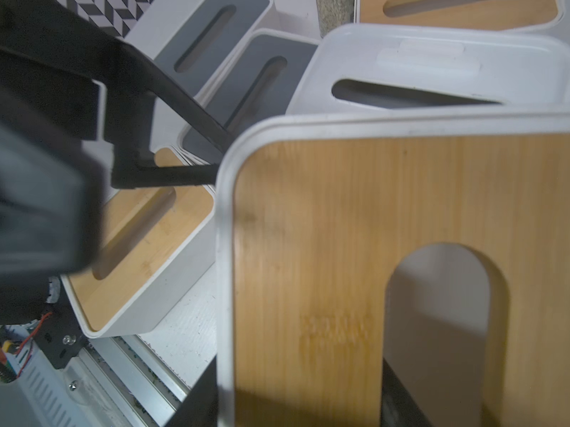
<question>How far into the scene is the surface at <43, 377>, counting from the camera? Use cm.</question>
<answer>27.5</answer>
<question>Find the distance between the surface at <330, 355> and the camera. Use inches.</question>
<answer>2.5</answer>
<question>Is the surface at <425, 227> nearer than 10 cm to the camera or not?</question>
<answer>Yep.</answer>
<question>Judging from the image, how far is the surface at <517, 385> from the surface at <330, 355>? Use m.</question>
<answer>0.048</answer>
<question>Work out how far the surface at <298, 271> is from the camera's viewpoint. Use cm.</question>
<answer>6.2</answer>
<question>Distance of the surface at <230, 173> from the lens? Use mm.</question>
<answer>63</answer>
